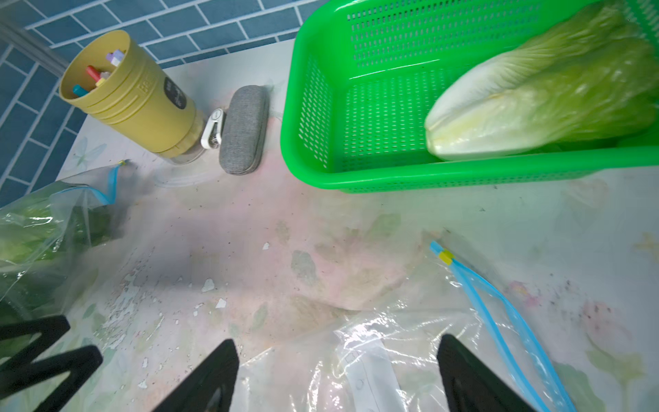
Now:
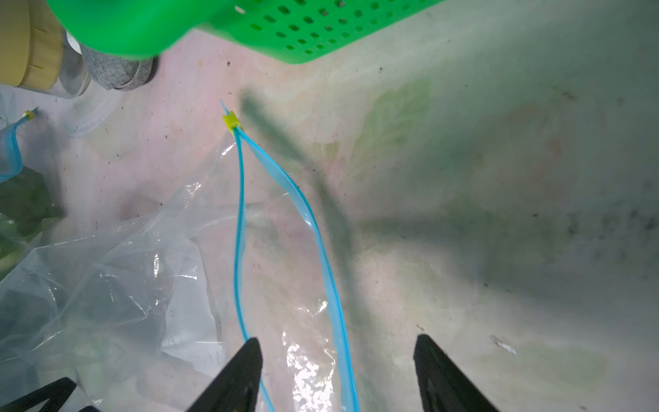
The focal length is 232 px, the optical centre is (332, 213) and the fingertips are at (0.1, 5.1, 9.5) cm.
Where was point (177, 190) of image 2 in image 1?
[247, 236]
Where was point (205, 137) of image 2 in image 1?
[278, 212]
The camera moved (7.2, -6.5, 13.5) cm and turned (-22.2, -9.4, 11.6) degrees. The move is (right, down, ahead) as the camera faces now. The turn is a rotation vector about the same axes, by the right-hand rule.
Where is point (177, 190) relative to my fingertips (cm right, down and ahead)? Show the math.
Same point in image 1: (247, 236)
Lens distortion: small
With the camera's turn undone = (247, 236) rotated by (22.2, 9.4, -11.6) degrees = (284, 158)
Disparity in x = 284 - 177 = 107 px
Pixels from centre = 284 - 332 = -48 px
Depth = (focal length * move right - pixels from centre * move ahead) / disparity = (232 * 7.2 - (-48) * 13.5) / 107 = (1670.4 - (-648)) / 107 = 2318.4 / 107 = 21.7 cm
Right of the camera ~ -14.6 cm
Down from the camera ~ -2.0 cm
From the fingertips = (right, down, depth) - fingertips = (-14.6, -2.0, 21.7) - (0.1, 5.1, 9.5) = (-14.7, -7.1, 12.2) cm
Between the fingers? no
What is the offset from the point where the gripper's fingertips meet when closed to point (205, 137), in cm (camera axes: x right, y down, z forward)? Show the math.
Same point in image 1: (278, 212)
Lens distortion: small
With the camera's turn undone = (278, 212) rotated by (22.2, 9.4, -11.6) degrees = (306, 127)
Disparity in x = 306 - 205 = 101 px
Pixels from centre = 306 - 332 = -26 px
Depth = (focal length * move right - pixels from centre * move ahead) / disparity = (232 * 7.2 - (-26) * 13.5) / 101 = (1670.4 - (-351)) / 101 = 2021.4 / 101 = 20.0 cm
Right of the camera ~ -11.0 cm
Down from the camera ~ -6.1 cm
From the fingertips = (right, down, depth) - fingertips = (-11.0, -6.1, 20.0) - (0.1, 5.1, 9.5) = (-11.1, -11.2, 10.5) cm
Between the fingers? no
